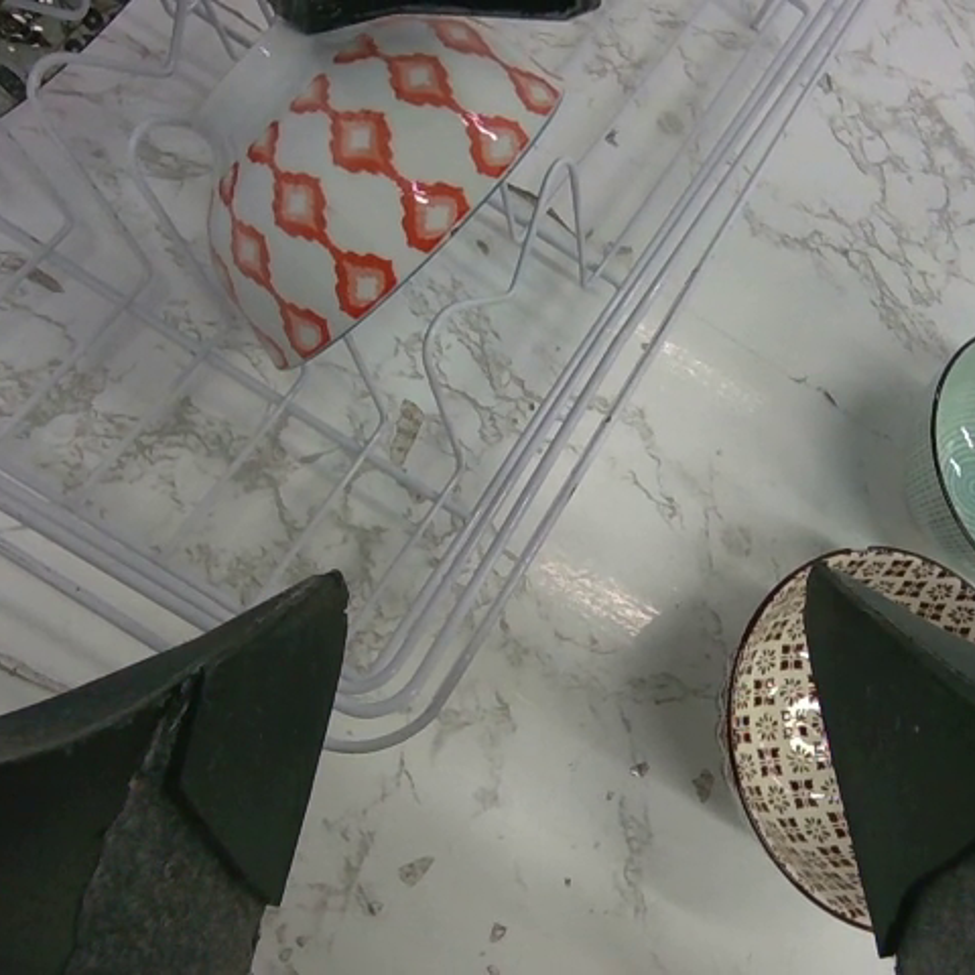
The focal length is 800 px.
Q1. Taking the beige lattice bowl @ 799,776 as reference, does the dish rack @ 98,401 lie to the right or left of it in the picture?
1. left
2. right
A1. 1.

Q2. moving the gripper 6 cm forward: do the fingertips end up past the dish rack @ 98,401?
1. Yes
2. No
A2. 2.

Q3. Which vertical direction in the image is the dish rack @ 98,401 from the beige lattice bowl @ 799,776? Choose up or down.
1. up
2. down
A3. 1.

